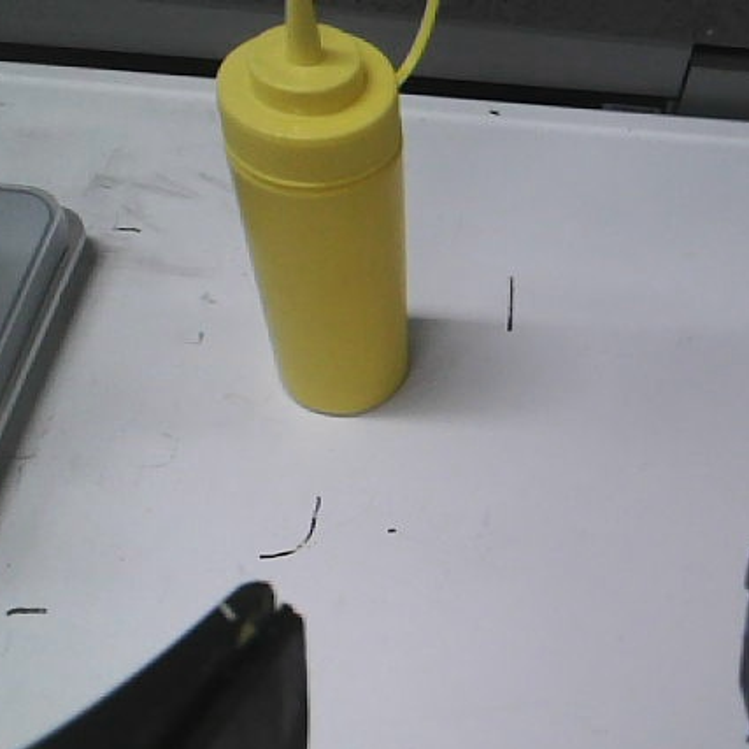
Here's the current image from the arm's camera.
how much to nudge the hand left or right for the bottle at [309, 114]
left 6.7 cm
Along the gripper's forward direction, how far do the fingertips have left to the bottle at [309, 114]?
19.7 cm
in gripper frame, up/down to the bottle at [309, 114]?
up 5.9 cm
